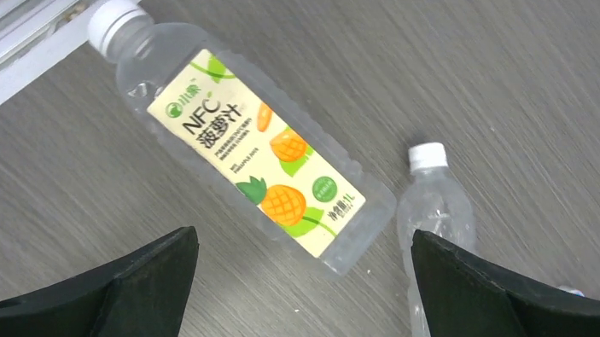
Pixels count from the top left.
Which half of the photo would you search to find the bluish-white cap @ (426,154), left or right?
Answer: right
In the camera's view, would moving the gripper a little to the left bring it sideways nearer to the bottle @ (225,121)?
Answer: yes
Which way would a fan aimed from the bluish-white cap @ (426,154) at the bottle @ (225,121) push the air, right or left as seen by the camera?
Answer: left
